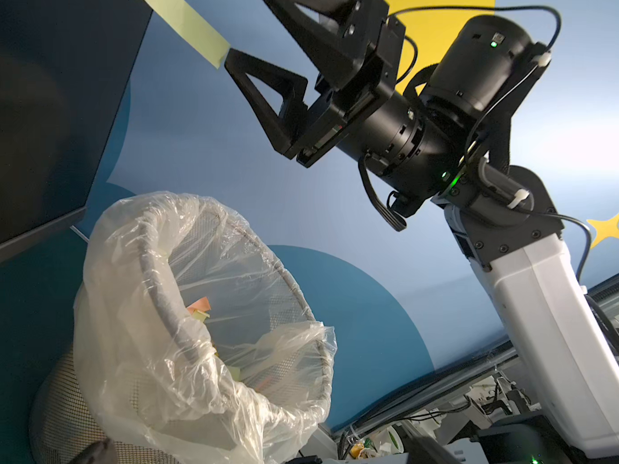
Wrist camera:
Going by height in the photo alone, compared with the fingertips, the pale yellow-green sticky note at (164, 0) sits higher.
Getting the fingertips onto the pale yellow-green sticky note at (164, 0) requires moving 6.9 cm left, 14.6 cm up and 19.6 cm forward.
